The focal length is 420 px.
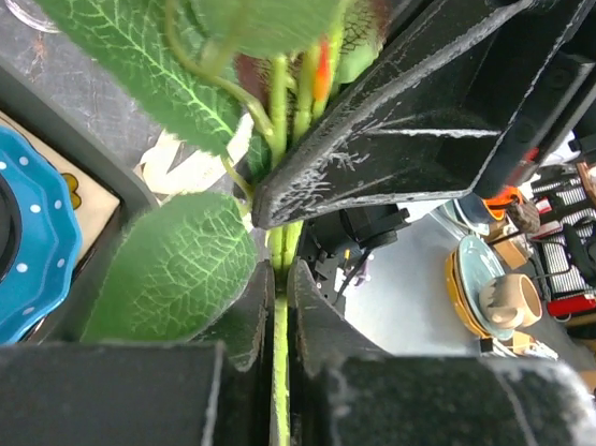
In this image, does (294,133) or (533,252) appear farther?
(533,252)

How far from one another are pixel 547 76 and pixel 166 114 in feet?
0.364

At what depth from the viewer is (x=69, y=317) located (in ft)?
1.136

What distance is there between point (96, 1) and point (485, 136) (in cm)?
11.5

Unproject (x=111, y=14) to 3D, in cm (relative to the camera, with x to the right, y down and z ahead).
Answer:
(-3.9, -4.3, 8.5)

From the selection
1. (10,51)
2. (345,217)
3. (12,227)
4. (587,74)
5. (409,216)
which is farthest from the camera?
(345,217)

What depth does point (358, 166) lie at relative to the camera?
121mm

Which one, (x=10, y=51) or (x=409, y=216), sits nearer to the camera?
(x=10, y=51)

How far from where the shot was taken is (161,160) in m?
0.476

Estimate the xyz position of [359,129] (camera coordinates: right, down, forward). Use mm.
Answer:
(16, -24, 109)

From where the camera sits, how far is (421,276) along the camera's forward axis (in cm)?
79.1

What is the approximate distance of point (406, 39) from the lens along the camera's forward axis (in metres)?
0.105

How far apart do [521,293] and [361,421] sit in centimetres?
85.8

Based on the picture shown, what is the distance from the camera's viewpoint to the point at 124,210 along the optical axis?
1.274ft

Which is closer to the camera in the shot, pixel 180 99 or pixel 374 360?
pixel 374 360

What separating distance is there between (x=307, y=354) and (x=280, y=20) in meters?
0.064

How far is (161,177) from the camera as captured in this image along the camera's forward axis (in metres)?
0.467

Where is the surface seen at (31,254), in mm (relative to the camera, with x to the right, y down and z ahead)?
(-200, 24, 309)

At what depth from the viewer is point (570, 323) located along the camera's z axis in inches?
145.14

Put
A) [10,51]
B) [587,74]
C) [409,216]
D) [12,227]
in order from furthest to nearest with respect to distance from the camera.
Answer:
[409,216], [10,51], [12,227], [587,74]

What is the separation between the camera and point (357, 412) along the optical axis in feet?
0.101

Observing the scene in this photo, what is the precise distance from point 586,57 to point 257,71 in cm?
10.3

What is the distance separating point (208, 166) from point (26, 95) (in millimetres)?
223
